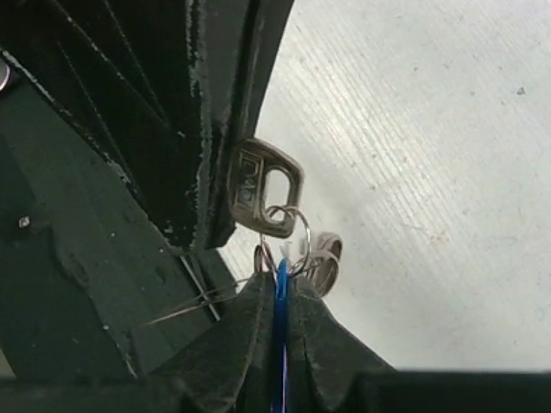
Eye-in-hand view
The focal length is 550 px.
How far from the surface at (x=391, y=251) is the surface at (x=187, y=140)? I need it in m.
Close to 0.243 metres.
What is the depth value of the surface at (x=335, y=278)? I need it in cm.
34.6 centimetres, roughly.
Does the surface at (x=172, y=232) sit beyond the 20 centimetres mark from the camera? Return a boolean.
false
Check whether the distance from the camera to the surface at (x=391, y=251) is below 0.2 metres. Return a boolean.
false
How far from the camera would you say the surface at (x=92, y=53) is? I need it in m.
Maybe 0.126 metres.
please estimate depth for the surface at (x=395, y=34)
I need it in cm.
I'd say 36.3 centimetres.
